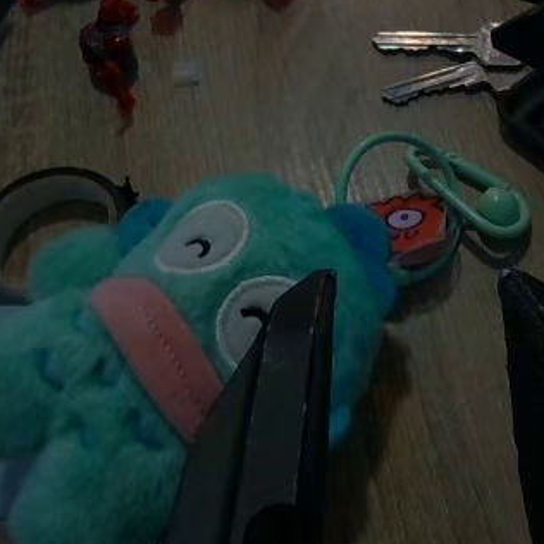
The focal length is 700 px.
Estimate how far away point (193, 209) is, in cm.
16.7
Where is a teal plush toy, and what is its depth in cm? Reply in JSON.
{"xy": [97, 383], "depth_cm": 14.4}
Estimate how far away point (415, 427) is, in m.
0.175
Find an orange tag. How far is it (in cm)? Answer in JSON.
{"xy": [414, 217], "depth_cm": 19.8}
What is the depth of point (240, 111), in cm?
23.3
